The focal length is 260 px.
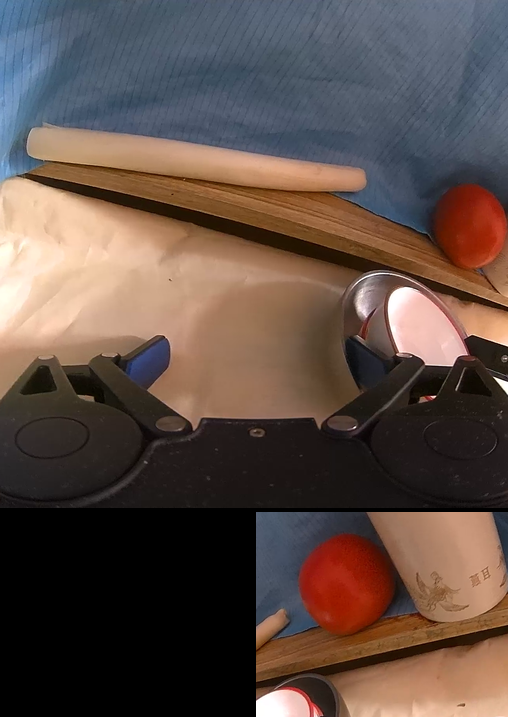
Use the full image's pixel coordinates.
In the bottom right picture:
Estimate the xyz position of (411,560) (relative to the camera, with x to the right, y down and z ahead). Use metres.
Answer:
(0.015, -0.029, 0.133)

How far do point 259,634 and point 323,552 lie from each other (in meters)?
0.142

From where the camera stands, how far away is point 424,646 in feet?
0.671

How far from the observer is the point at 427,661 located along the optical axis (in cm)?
20.4

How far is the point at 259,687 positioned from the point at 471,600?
0.913 ft

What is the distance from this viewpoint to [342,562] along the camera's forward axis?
16.4 centimetres

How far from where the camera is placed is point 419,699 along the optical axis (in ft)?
0.628

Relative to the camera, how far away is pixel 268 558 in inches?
9.51

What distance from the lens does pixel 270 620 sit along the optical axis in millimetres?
259

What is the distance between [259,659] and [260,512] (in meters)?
0.147

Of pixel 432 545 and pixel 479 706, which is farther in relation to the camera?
pixel 479 706

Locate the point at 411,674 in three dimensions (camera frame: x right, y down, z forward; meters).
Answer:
(0.024, 0.049, 0.207)

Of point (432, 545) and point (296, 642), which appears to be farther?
point (296, 642)

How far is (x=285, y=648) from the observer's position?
23.4 cm

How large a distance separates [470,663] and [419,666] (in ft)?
0.142

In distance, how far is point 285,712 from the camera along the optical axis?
0.166 m

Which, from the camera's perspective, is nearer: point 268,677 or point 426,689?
point 426,689
